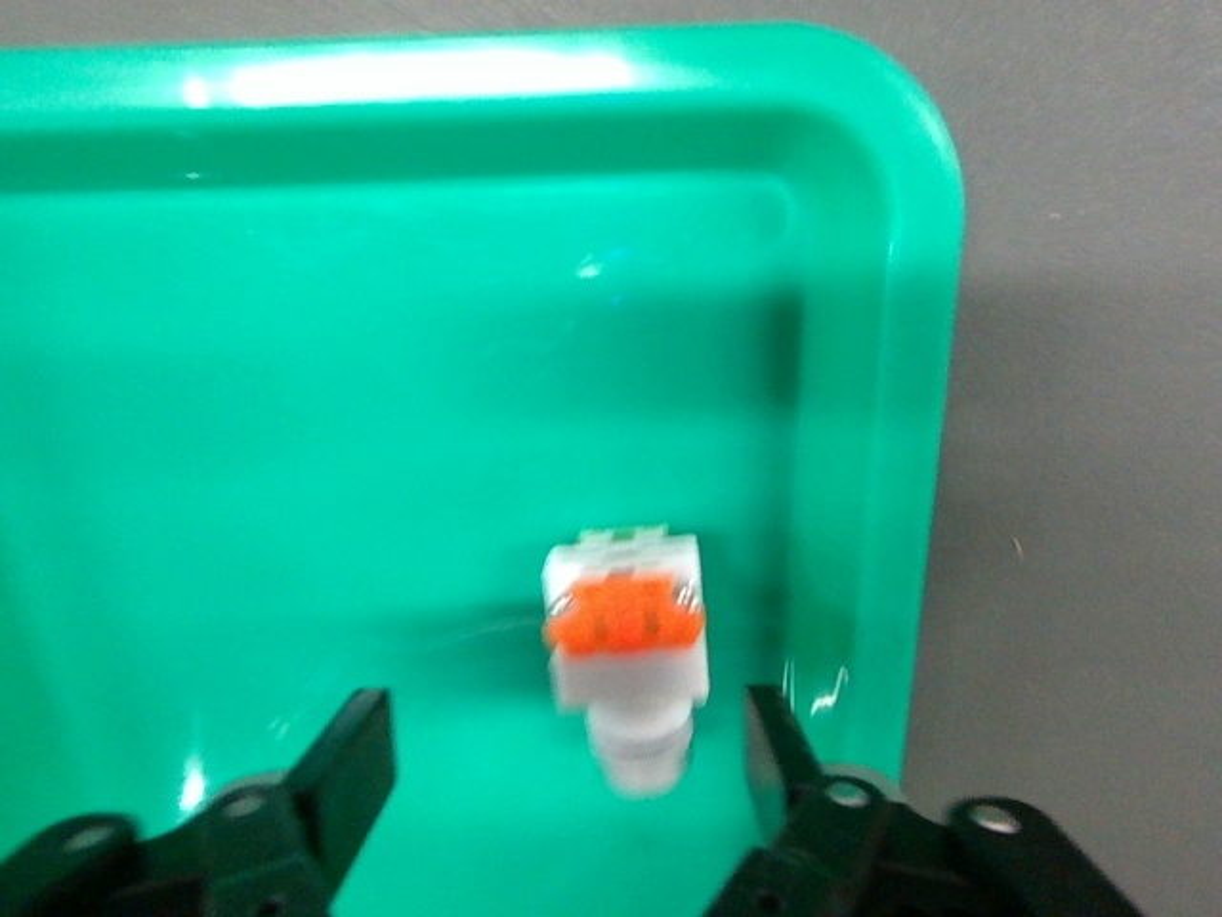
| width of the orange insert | 2 cm. |
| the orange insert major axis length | 3 cm. |
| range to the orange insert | 17 cm. |
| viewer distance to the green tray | 17 cm. |
